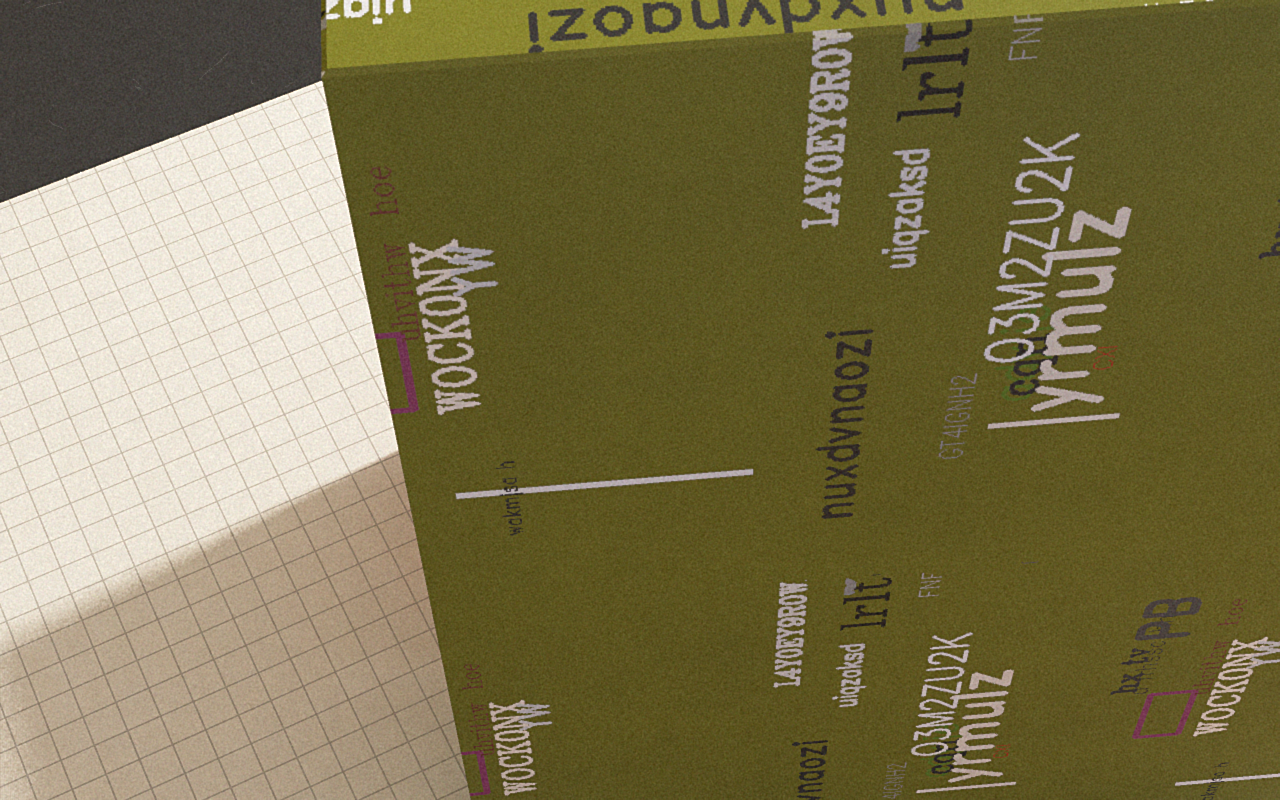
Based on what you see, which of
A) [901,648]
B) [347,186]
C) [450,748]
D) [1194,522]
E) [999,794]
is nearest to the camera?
[347,186]

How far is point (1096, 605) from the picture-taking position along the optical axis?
42.3 cm

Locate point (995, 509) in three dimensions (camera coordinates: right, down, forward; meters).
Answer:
(0.061, 0.019, 0.390)

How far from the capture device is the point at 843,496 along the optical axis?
15.04 inches

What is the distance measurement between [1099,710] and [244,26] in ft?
4.223

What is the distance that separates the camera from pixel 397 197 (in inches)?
12.07

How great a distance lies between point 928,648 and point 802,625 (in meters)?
0.028

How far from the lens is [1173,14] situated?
289 mm

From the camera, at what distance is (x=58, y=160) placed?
1.579 meters

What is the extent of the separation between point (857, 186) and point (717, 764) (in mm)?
188

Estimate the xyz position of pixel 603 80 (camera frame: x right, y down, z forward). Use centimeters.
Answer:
(-0.5, -4.1, 29.0)

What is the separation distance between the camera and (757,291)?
1.087 feet

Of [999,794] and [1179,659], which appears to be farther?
[999,794]

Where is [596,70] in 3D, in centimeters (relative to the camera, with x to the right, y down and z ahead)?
(-0.6, -4.2, 28.9)

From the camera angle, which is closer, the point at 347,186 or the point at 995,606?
the point at 347,186

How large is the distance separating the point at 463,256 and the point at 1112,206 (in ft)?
0.302

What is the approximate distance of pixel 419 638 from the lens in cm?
55.5

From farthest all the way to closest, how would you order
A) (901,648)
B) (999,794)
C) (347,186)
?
(999,794), (901,648), (347,186)

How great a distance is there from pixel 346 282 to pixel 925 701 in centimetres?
23.3

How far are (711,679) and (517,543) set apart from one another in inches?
2.63

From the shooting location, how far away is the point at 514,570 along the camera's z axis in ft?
1.292

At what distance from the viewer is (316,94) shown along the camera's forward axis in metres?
0.654
